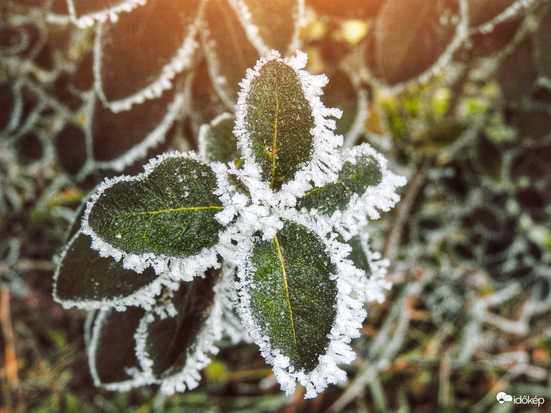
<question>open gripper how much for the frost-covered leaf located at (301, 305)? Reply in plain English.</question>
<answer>It measures about 3 cm.</answer>
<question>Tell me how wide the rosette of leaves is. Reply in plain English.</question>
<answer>I'd say 9 cm.</answer>
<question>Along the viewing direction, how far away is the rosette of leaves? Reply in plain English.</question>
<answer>That's 13 cm.</answer>
